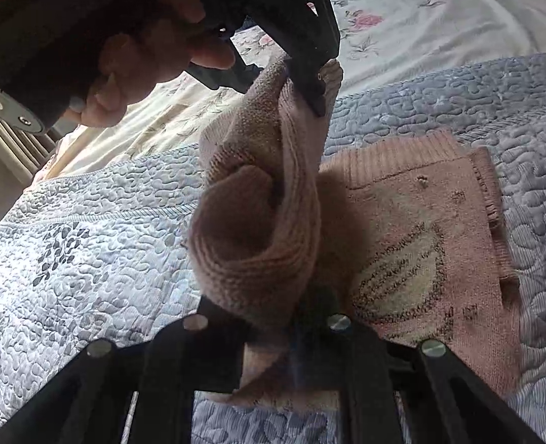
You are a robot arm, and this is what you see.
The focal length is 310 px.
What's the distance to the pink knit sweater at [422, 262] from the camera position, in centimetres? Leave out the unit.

22.0

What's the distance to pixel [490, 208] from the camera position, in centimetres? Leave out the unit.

21.4

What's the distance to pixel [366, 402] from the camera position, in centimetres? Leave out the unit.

5.7

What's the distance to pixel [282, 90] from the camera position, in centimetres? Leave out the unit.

18.9

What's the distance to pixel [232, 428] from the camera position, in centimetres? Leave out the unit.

21.7

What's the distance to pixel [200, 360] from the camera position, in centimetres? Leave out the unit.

7.9

